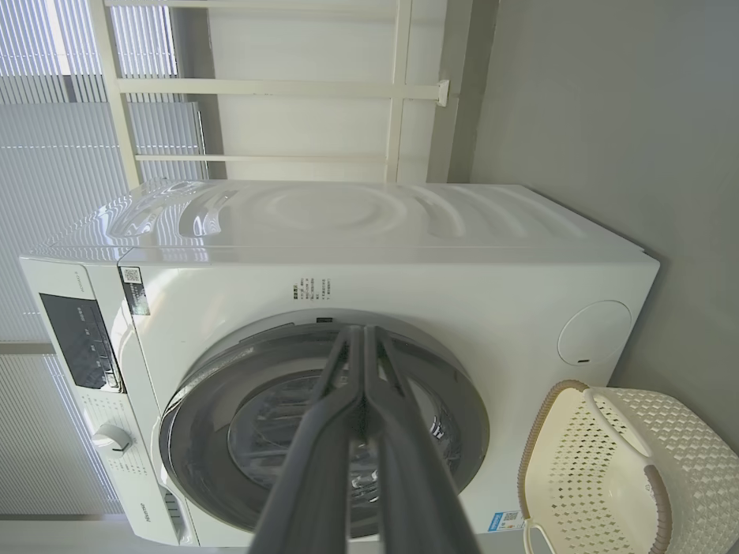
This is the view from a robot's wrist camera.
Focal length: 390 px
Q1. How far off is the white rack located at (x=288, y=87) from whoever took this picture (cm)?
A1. 95.9 centimeters from the camera.

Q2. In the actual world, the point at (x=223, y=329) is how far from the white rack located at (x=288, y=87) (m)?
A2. Looks like 0.757 meters.

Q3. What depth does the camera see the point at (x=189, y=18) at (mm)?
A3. Approximately 875 millimeters.

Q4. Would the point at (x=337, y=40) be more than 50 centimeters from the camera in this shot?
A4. Yes.

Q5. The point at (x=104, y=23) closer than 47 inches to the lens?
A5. Yes.

